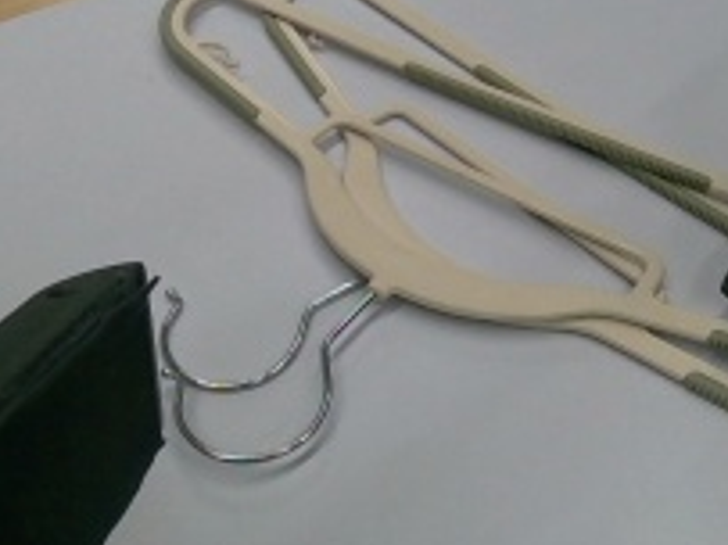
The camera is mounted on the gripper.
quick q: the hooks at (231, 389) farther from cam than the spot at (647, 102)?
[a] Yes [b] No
b
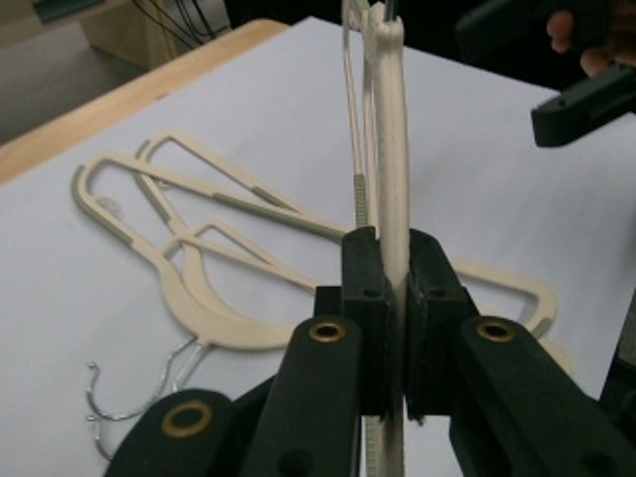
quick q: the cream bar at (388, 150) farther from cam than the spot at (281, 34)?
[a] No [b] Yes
a
